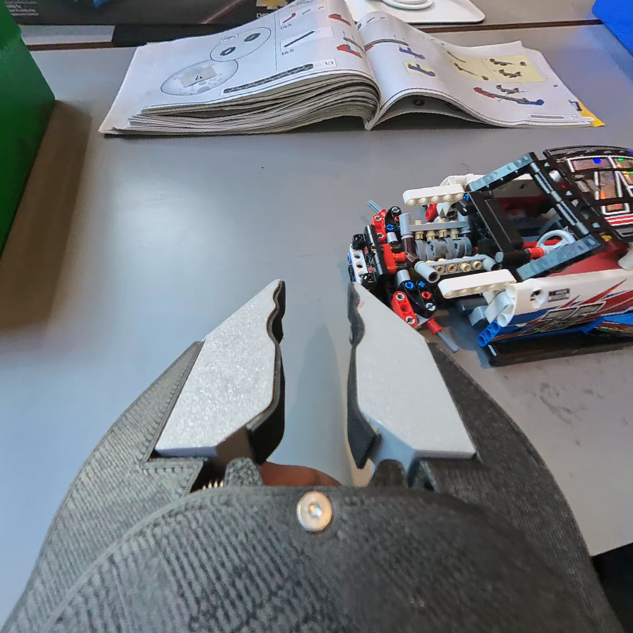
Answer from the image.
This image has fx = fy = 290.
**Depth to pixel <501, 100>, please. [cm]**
Approx. 32.7cm

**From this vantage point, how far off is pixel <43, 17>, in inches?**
Approx. 14.7in

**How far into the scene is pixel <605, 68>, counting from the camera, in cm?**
Approx. 38.0cm

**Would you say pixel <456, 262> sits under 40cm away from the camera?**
Yes

